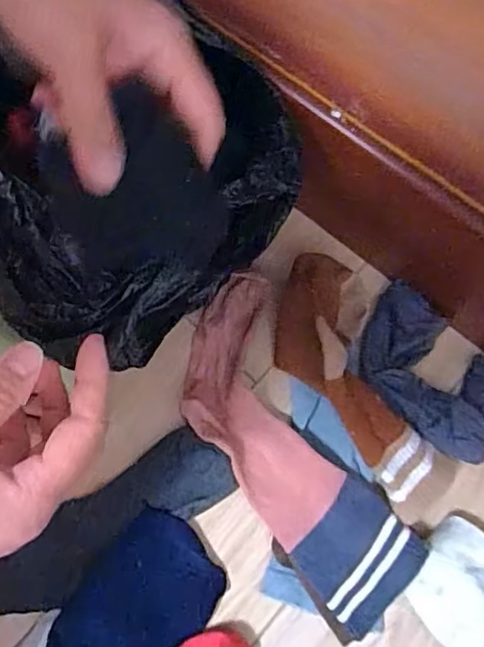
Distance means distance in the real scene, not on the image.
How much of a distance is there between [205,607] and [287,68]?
408 mm

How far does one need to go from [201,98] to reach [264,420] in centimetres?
28.9

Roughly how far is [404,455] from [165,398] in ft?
0.616

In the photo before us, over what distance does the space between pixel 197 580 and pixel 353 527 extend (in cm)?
12.3

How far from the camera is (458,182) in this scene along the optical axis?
1.365 feet

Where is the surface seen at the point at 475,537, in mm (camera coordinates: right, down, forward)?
(168, 153, 474)

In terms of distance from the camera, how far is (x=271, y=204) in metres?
0.374

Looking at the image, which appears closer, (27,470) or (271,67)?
(27,470)

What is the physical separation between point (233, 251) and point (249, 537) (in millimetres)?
233

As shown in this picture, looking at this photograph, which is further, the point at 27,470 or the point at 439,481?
the point at 439,481

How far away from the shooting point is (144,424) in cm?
47.5

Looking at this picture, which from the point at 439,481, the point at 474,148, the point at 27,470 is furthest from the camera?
the point at 439,481

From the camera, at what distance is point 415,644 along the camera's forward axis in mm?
469

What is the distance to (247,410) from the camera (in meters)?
0.483

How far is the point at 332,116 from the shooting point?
0.426 m

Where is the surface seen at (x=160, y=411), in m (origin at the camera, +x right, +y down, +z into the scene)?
(-0.070, 0.068, 0.478)

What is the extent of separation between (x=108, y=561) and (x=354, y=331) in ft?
0.881

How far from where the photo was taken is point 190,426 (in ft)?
1.540

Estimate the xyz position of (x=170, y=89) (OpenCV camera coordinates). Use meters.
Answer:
(-0.034, -0.108, 0.250)

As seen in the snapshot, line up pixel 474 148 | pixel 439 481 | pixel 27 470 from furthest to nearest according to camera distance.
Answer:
pixel 439 481 > pixel 474 148 > pixel 27 470

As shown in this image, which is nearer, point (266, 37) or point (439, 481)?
point (266, 37)

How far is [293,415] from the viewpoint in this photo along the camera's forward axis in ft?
1.632

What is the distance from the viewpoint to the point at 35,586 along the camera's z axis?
1.426 ft
